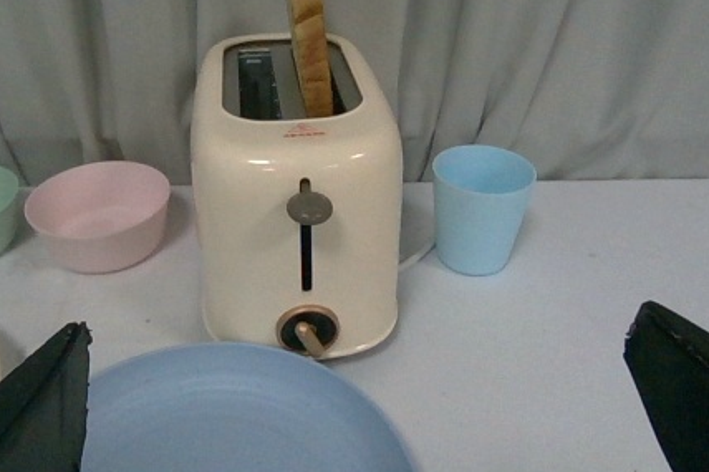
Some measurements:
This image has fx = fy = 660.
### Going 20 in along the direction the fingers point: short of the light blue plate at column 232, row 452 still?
No.

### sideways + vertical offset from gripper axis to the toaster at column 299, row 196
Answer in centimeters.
Go 0.2 cm right and 11.4 cm down.

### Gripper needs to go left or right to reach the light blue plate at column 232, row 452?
From what I can see, left.

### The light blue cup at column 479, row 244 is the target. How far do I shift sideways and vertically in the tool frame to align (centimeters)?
You'd move 14.2 cm right and 22.2 cm down.

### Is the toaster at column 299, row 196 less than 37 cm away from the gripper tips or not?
Yes.

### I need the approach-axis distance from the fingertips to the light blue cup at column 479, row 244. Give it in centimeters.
Still 33.0 cm.

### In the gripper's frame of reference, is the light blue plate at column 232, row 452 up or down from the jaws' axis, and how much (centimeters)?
You'd move 25.1 cm down.

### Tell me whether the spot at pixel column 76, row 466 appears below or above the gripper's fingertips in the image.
In the image, the spot at pixel column 76, row 466 is below the gripper's fingertips.

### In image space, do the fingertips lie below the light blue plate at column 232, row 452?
No.

